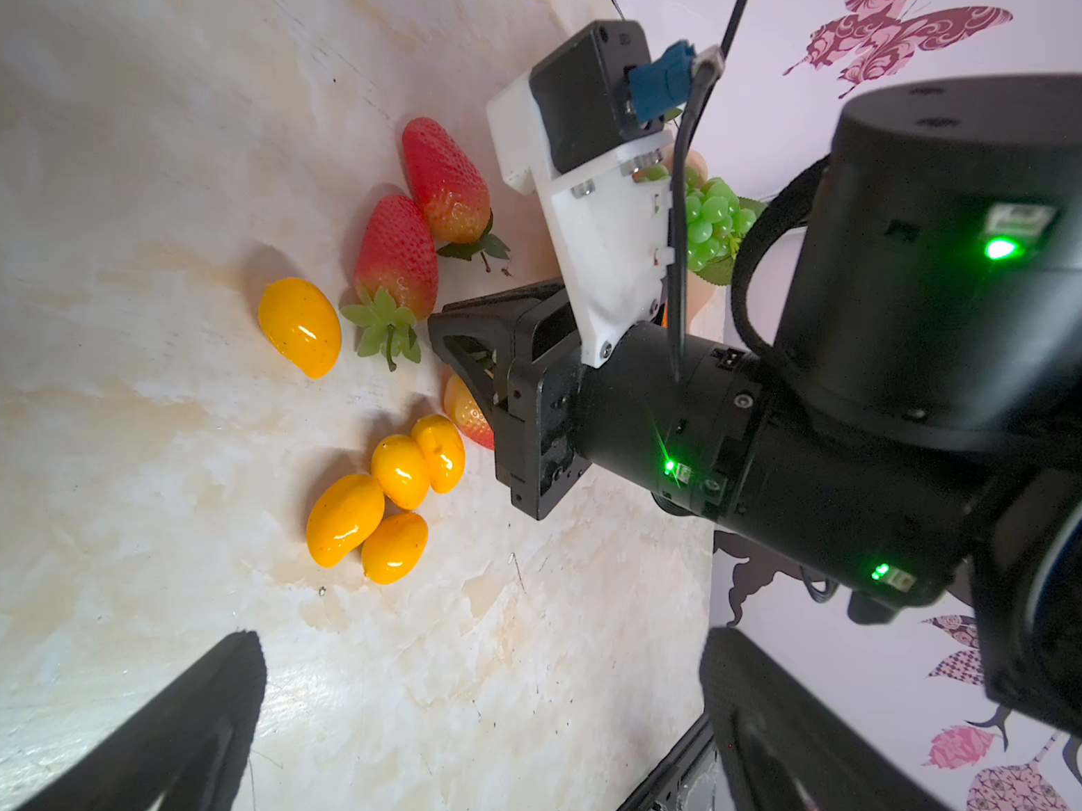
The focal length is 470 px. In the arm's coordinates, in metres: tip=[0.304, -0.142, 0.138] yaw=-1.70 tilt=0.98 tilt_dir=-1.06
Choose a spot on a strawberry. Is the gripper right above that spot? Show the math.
Strawberry: at (395, 281)
Spot straight below the gripper: (223, 552)
Error right in the picture: about 0.056 m
Error up in the picture: about 0.103 m
Picture right, in the arm's axes = (cos(yaw), sin(yaw)) = (cos(-1.70), sin(-1.70)) = (-0.129, -0.992)
Picture up, in the arm's axes = (-sin(yaw), cos(yaw)) = (0.992, -0.129)
Move = error right * picture right + error up * picture up = 0.056 * (-0.129, -0.992) + 0.103 * (0.992, -0.129) = (0.095, -0.069) m
New position = tip + move = (0.304, -0.142) + (0.095, -0.069) = (0.399, -0.211) m
Distance to move = sqrt(0.095^2 + (-0.069)^2) = 0.117 m
Lined up (within 0.02 m)? 0.117 >= 0.02, so no
